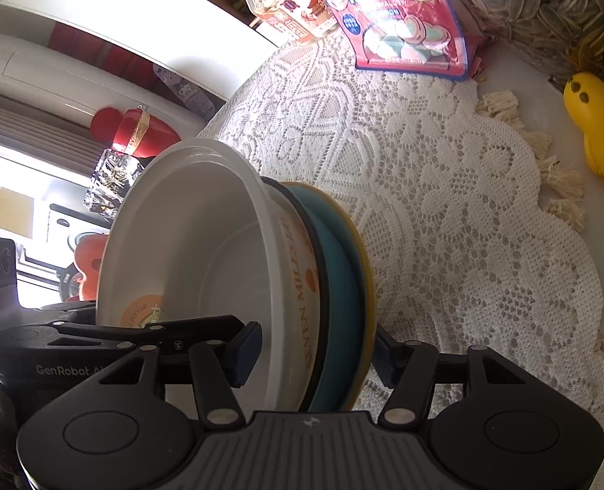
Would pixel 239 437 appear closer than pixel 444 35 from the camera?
Yes

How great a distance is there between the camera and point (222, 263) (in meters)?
0.16

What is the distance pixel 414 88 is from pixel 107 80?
1773 mm

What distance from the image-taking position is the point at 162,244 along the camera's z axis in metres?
0.15

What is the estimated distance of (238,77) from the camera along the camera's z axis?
1465mm

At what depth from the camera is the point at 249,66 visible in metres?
1.42

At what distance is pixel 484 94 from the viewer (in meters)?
0.15

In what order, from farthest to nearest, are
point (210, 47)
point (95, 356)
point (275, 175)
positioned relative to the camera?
1. point (210, 47)
2. point (275, 175)
3. point (95, 356)

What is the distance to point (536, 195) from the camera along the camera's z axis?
115mm

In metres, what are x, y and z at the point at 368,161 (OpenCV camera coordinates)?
(0.048, -0.061, 0.209)

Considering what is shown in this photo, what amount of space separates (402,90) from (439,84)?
1.28 inches

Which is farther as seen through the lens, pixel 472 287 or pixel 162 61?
pixel 162 61

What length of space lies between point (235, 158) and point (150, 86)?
76.50 inches

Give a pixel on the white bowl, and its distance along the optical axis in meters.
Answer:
(195, 248), 0.158 meters

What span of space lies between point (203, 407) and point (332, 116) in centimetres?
25.4

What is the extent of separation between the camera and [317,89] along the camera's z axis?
28.7 cm

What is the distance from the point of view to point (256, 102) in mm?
383

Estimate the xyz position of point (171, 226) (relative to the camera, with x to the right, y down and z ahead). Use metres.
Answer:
(-0.068, -0.010, 0.147)

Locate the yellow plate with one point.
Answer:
(368, 267)
